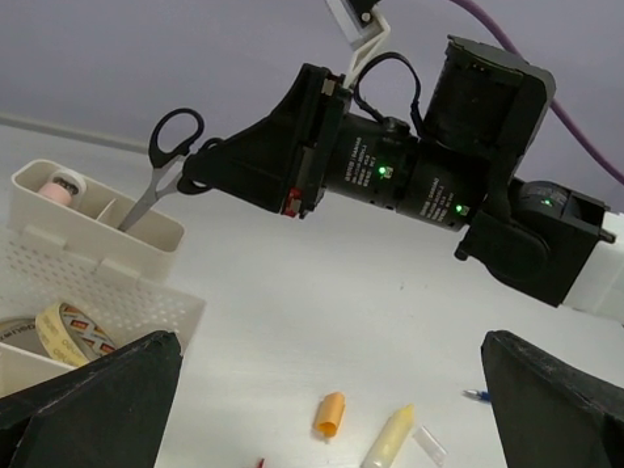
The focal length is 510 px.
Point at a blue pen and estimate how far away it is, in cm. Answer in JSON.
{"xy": [469, 393], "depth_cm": 62.2}
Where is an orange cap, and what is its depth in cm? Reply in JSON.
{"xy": [329, 413], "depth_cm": 49.9}
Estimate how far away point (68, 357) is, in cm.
37.3
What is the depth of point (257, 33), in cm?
64.9
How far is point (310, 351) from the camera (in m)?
0.563
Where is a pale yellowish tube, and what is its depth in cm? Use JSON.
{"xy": [391, 439], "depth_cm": 51.9}
